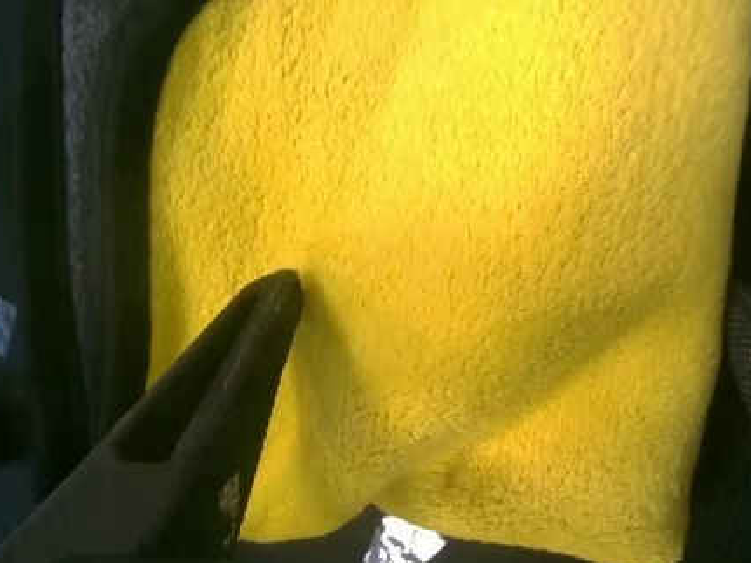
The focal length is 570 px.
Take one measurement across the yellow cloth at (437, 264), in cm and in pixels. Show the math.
Real span ≈ 12.3 cm
Opposite edges: (152, 243), (724, 287)
Span in pixels = √((724 - 152)² + (287 - 243)²) = 574 px
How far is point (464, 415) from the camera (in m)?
0.114
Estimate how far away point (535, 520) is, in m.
0.119
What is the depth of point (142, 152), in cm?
12.2
